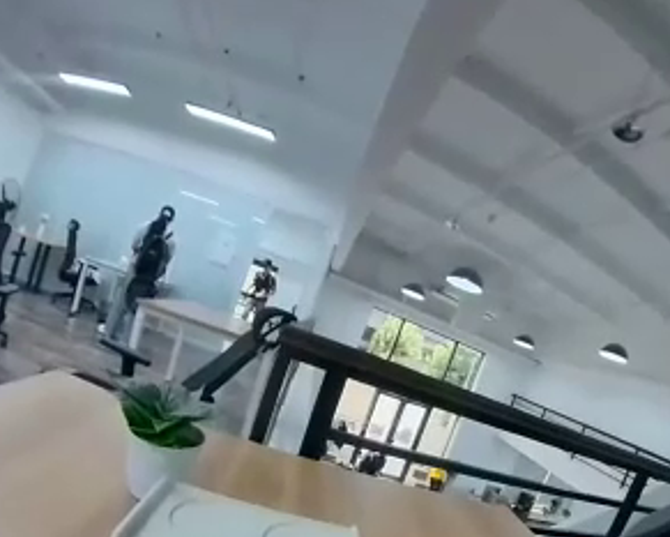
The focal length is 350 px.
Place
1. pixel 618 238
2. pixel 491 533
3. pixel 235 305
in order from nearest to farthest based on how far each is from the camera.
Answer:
pixel 491 533
pixel 618 238
pixel 235 305

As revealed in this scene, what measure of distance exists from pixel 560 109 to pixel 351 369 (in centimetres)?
378.7

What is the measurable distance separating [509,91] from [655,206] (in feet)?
7.526

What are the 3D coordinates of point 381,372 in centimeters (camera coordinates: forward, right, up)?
(91.3, 11.8, -27.7)

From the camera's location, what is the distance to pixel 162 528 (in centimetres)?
28.1

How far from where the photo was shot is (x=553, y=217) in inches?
181.05

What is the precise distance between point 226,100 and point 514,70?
421.4cm

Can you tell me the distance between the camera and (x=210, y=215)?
574.5 centimetres

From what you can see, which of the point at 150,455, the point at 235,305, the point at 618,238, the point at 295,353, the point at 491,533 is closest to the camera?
the point at 150,455

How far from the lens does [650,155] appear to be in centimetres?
285.7

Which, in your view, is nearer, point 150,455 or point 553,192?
point 150,455

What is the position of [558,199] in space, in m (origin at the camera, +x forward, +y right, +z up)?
(4.258, 2.925, 1.124)

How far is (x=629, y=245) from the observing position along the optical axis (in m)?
4.011

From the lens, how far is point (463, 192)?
524.6cm

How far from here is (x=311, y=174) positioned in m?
6.093

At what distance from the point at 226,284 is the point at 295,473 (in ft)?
17.279

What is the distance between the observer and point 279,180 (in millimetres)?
6055

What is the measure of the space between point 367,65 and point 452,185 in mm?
2133

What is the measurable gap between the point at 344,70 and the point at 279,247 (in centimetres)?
279.3

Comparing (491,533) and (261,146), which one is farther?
(261,146)

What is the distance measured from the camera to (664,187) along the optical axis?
3.032m

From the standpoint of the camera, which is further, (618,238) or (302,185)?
(302,185)

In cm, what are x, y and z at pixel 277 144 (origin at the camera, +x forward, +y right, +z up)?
(602.0, -95.9, 202.0)
